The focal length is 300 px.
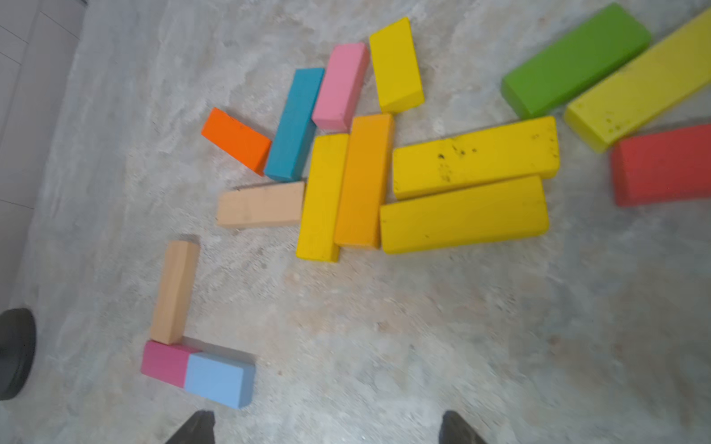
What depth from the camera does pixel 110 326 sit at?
303mm

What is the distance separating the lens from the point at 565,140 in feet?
0.645

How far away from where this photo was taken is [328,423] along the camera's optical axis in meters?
0.196

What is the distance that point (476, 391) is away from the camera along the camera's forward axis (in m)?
0.174

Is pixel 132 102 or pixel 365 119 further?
pixel 132 102

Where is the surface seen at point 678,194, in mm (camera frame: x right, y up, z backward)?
(150, 11, -162)

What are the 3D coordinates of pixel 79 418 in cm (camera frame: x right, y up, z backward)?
(-30.7, -20.3, -28.4)

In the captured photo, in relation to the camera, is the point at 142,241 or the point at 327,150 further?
the point at 142,241

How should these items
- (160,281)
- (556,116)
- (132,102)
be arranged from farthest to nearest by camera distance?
(132,102)
(160,281)
(556,116)

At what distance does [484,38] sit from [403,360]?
0.698ft

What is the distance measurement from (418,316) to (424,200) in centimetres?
7.0

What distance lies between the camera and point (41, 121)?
1.628 ft

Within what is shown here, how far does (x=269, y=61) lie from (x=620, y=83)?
27.4 cm

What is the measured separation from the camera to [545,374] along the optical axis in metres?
0.166

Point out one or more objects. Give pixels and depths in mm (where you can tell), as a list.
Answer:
- pink block (341, 83): 249 mm
- short yellow block (397, 63): 234 mm
- red block (688, 163)
- amber block (365, 178): 218 mm
- green block (576, 58): 193 mm
- teal block (295, 124): 257 mm

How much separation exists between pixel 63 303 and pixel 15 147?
1.021 feet

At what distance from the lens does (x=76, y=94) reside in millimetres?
475

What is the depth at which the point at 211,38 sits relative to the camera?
36.0 cm
